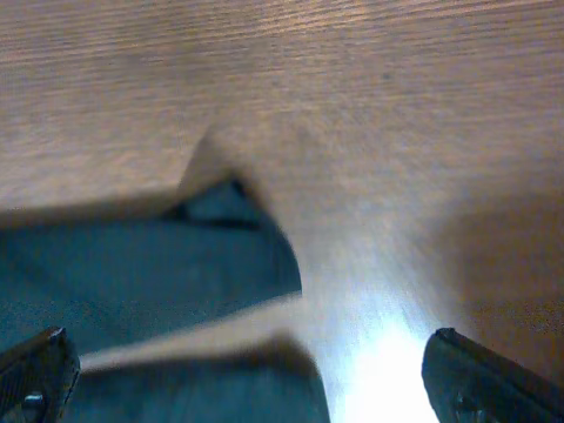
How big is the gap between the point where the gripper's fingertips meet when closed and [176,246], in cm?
10.6

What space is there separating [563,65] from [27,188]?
26.9cm

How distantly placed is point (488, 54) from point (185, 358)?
21.5cm

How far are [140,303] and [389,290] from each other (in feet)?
0.424

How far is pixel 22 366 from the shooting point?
7.1cm

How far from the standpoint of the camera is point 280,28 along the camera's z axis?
7.13 inches

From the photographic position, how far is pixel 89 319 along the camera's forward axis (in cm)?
19.5

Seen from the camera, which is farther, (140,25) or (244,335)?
(244,335)

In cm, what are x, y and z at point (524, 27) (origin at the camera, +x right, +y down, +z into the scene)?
(11.1, -8.5, 18.4)

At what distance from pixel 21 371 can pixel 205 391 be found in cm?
15.1

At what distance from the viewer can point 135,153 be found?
187 millimetres

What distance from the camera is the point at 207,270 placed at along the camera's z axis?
7.54 inches

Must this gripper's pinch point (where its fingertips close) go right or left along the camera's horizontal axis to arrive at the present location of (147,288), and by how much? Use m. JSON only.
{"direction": "left", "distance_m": 0.061}

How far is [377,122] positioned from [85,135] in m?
0.146

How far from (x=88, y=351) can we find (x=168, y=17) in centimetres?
18.0

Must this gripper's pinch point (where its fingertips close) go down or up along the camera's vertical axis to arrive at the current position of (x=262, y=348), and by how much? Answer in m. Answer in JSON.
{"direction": "down", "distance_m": 0.039}

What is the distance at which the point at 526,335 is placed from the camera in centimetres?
20.7

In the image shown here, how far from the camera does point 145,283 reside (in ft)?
0.629

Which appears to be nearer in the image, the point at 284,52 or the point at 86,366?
the point at 284,52

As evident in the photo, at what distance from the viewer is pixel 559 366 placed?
0.210 m

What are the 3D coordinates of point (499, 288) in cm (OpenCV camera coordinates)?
(11.0, 3.9, 20.3)

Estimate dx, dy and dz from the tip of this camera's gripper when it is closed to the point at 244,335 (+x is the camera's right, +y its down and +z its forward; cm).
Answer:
(-1.1, 3.2, 10.9)

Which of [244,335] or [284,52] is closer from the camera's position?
[284,52]

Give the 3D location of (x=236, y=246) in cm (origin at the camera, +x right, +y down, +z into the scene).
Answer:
(-2.3, 1.7, 19.1)

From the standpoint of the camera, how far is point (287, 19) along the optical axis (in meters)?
0.180
